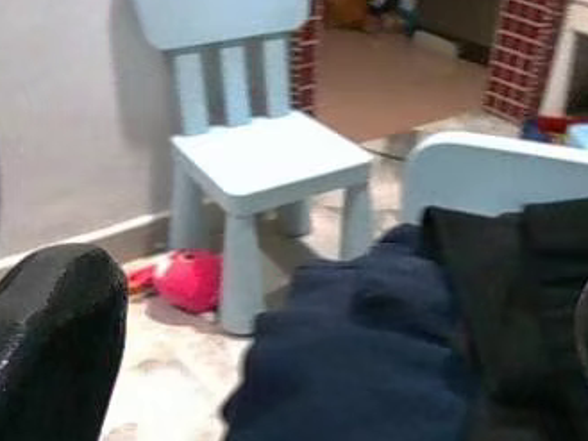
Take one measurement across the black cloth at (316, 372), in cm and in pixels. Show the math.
True span: about 13.8 cm
Endpoints: (230, 396), (456, 334)
Apparent span = sqrt((456 - 230)^2 + (396 - 334)^2) = 234 px
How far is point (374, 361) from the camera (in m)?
0.38
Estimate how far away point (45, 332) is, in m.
0.07
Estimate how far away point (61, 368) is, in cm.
7.5
